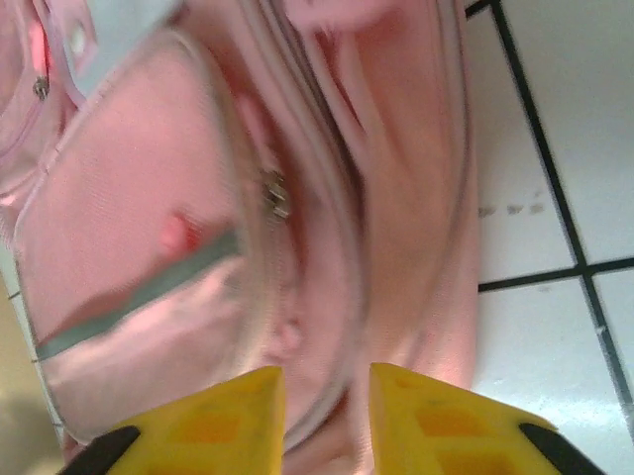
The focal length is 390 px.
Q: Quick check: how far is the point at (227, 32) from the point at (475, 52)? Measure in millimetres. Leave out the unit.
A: 89
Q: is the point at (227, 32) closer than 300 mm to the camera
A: yes
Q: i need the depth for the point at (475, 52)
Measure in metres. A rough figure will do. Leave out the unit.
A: 0.14
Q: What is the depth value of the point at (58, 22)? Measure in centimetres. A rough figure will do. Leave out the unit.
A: 20
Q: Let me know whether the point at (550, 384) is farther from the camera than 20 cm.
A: no
